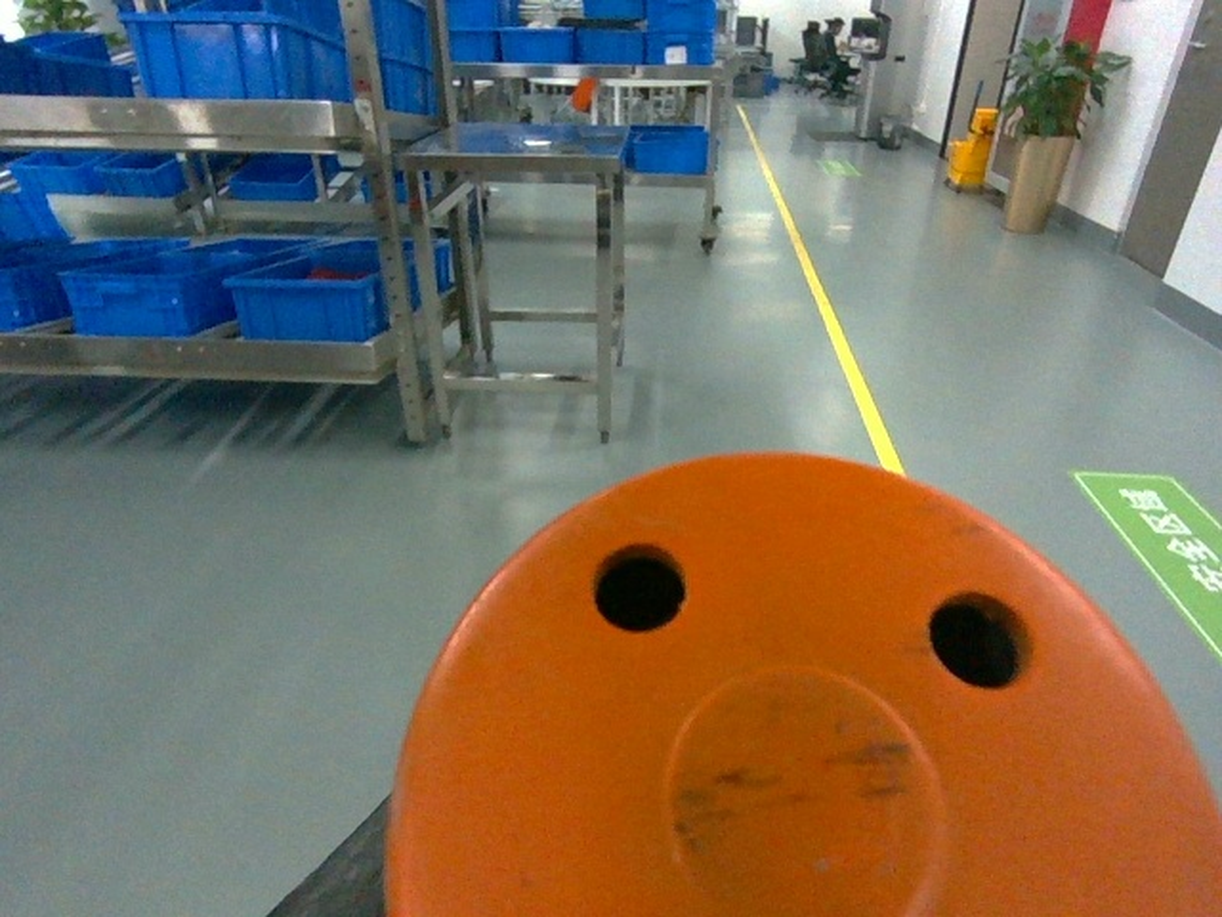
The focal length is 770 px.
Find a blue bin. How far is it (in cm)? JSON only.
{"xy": [281, 304], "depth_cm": 191.0}
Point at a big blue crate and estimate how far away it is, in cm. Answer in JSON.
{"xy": [172, 295], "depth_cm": 194.2}
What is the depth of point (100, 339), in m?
1.95
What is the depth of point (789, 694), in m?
0.07
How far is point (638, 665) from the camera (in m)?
0.07
